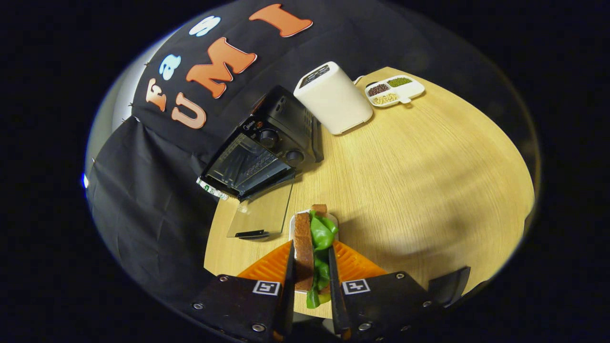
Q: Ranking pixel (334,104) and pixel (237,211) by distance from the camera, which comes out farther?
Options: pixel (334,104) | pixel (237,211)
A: pixel (237,211)
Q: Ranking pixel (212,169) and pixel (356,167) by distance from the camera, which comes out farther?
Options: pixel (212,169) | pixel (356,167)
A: pixel (212,169)
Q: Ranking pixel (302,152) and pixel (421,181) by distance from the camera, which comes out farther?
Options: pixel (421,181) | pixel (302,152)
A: pixel (302,152)
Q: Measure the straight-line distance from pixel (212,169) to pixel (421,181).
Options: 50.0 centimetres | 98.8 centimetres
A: 50.0 centimetres
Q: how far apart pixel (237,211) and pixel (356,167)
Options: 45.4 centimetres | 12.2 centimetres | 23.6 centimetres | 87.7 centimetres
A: 45.4 centimetres
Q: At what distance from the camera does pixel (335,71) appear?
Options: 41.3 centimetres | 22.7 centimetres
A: 22.7 centimetres
